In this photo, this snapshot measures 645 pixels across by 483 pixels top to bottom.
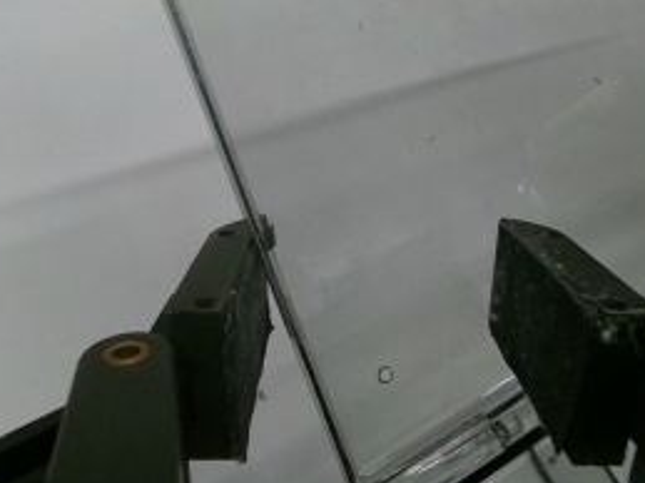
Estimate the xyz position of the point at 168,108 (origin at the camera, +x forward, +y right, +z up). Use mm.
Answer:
(170, -48, 41)

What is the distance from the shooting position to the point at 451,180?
0.182 m

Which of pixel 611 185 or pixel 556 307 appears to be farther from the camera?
pixel 611 185

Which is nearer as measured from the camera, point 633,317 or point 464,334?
point 633,317

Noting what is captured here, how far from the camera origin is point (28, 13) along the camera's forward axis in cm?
17.3

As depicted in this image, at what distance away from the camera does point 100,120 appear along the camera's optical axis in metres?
0.162

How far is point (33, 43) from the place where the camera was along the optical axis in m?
0.168

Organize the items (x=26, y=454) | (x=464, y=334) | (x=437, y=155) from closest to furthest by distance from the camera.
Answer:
(x=26, y=454) → (x=464, y=334) → (x=437, y=155)

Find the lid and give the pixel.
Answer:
(499, 105)

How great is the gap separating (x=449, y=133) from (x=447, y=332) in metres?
0.074

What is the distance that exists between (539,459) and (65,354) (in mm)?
127

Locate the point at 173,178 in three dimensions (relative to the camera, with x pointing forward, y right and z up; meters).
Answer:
(0.160, -0.044, 0.019)

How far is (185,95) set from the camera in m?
0.173

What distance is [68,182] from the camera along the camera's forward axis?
0.495ft

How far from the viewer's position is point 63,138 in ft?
0.514

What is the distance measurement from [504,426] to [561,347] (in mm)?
32

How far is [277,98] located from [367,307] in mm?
75

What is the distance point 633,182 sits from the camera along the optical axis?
0.203m
